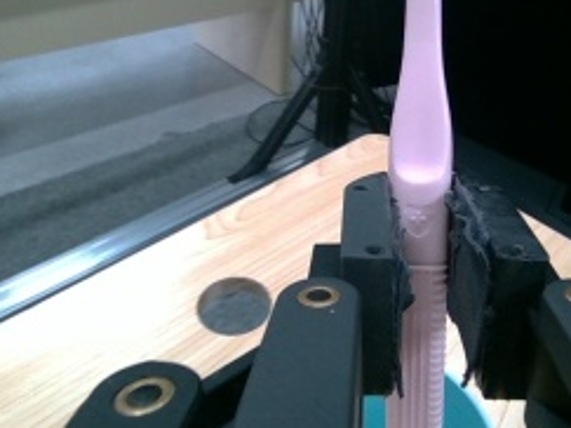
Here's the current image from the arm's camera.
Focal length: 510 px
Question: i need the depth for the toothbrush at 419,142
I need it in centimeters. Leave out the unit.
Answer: 9.3

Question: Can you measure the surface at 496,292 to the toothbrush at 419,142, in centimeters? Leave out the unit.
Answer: 3.2

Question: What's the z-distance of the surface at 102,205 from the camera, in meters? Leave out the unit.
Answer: 1.465

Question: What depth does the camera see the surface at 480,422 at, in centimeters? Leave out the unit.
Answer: 19.4

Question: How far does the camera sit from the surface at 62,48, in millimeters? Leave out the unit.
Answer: 1448

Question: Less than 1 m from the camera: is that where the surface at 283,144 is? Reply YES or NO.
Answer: NO

